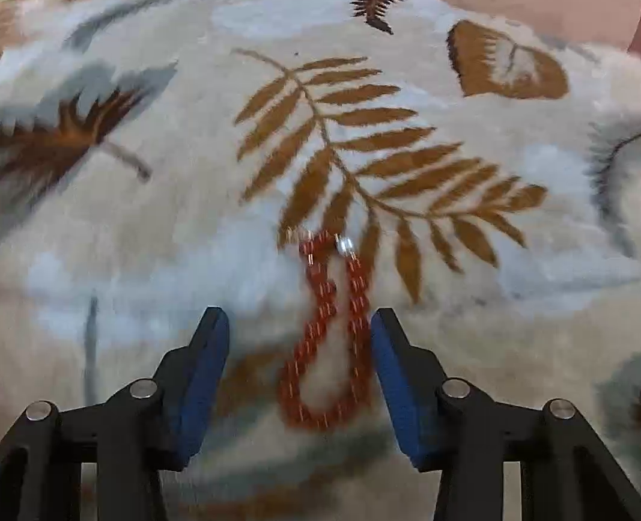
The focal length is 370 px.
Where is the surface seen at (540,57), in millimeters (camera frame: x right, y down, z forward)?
(207, -179, 258)

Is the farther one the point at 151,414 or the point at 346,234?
the point at 346,234

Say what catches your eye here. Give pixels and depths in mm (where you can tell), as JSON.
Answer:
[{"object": "leaf-patterned blanket", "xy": [484, 301], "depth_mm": 136}, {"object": "red beaded bracelet", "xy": [334, 337]}]

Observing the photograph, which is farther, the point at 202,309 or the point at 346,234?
the point at 346,234

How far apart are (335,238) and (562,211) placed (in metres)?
0.129

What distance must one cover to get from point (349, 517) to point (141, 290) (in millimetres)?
105

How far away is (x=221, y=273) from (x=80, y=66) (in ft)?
0.590

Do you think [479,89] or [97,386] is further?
[479,89]

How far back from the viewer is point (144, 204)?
5.36 inches

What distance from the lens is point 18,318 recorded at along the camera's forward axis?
0.346ft

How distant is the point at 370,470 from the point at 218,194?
0.118 meters

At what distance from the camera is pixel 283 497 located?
100 millimetres

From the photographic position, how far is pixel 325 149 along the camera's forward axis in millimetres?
165

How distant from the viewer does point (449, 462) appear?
0.063m

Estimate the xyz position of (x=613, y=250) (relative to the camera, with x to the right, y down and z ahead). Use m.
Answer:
(0.168, -0.001, 0.163)

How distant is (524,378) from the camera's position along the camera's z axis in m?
0.126

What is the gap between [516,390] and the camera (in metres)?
0.123

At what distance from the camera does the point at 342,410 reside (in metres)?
0.116
